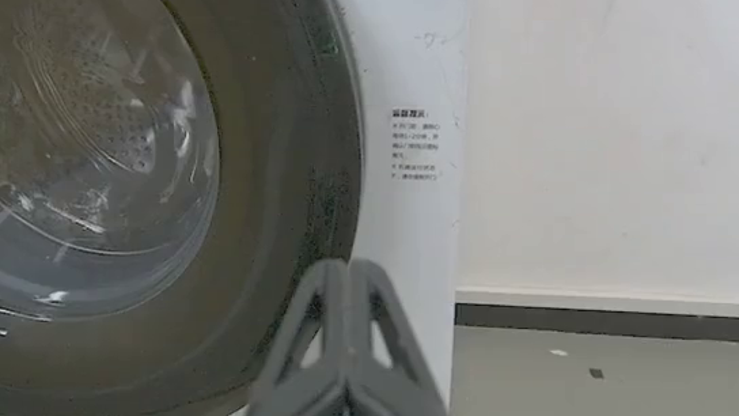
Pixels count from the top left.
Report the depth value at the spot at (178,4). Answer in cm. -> ~39.1 cm
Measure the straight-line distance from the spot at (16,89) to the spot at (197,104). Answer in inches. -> ~5.8 in
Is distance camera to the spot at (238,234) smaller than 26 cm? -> no
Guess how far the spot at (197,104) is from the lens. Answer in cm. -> ~46.8 cm
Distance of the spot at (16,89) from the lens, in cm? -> ~49.3 cm
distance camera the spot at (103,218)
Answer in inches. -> ~20.5 in
